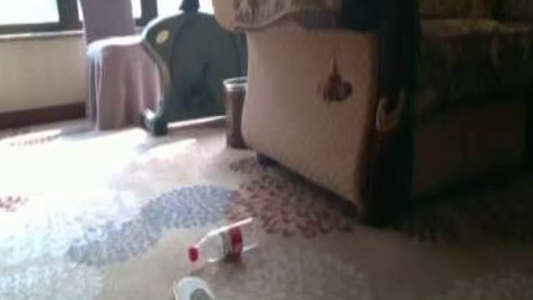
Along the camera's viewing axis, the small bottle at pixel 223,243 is 119 centimeters out.
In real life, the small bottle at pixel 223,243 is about 21 centimeters long.
